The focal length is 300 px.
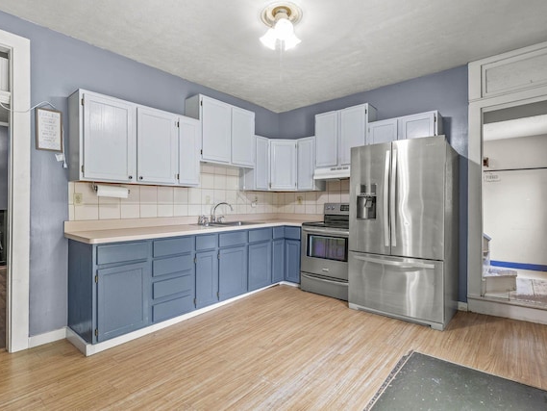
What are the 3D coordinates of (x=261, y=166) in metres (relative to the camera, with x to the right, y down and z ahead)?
(-0.19, -0.56, 4.35)

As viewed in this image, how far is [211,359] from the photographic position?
7.39 feet

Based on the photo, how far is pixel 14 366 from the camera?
83.2 inches

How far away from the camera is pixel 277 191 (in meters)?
4.57

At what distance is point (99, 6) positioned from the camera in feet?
7.36

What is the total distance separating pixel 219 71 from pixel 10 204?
7.79 feet

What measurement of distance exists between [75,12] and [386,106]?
3395 millimetres

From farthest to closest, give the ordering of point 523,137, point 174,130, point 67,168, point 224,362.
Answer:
point 523,137 > point 174,130 > point 67,168 > point 224,362

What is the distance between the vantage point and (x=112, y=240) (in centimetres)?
236

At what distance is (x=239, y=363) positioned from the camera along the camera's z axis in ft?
7.25

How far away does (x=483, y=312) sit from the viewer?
10.6 ft

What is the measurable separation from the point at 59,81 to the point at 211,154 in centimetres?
157

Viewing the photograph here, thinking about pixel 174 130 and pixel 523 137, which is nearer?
pixel 174 130

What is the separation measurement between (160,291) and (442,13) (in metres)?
3.29

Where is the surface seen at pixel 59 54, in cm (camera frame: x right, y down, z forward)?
(-187, -132, 257)

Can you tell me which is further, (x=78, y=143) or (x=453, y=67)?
(x=453, y=67)

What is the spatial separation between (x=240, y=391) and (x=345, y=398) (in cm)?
64

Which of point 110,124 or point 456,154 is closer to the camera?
point 110,124

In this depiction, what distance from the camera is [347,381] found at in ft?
6.60

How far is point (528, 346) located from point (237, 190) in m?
3.48

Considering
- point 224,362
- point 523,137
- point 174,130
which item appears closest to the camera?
point 224,362

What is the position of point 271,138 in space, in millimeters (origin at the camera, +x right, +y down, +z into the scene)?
(-38, -1110, 4970)

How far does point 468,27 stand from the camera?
8.52ft
